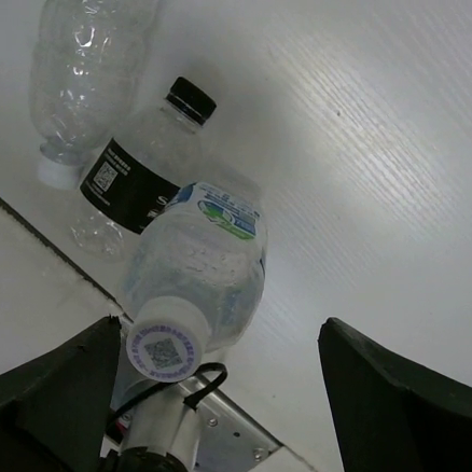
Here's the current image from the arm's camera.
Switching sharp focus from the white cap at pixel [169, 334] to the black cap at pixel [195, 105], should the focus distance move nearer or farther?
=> Farther.
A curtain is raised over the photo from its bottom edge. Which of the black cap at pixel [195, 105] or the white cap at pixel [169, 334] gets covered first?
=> The white cap.
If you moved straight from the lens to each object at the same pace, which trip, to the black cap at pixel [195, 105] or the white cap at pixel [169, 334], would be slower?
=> The black cap.
